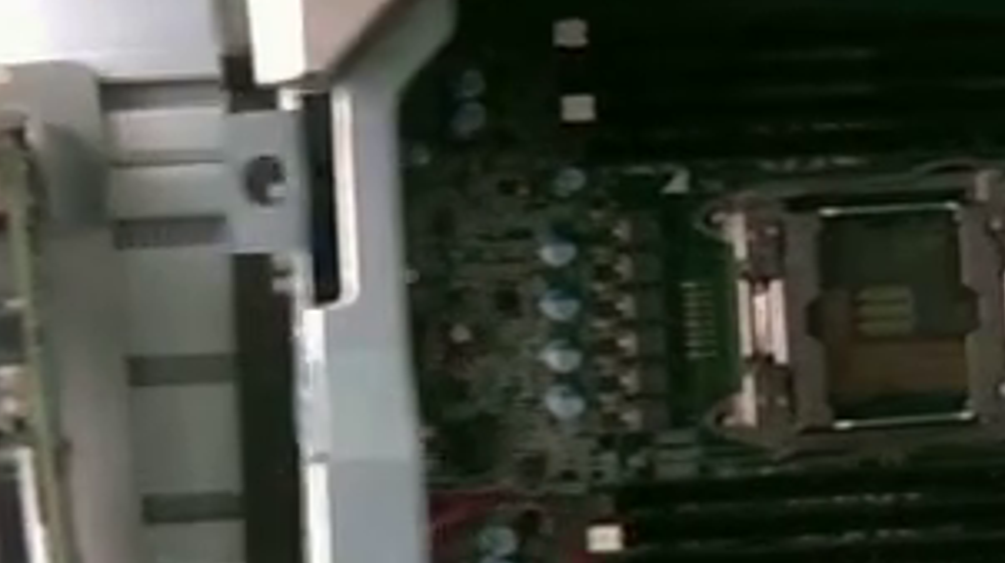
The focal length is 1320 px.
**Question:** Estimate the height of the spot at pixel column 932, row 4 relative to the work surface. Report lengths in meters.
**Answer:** roughly 0.018 metres

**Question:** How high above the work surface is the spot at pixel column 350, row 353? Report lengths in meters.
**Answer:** roughly 0.154 metres

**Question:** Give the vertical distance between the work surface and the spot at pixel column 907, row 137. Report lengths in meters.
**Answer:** roughly 0.018 metres

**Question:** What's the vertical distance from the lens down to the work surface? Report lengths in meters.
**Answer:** roughly 0.378 metres

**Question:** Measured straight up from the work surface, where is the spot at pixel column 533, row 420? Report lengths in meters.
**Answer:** roughly 0.016 metres

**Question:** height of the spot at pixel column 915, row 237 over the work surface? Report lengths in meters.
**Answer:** roughly 0.019 metres

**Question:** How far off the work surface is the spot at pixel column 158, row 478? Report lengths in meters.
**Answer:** roughly 0.000 metres

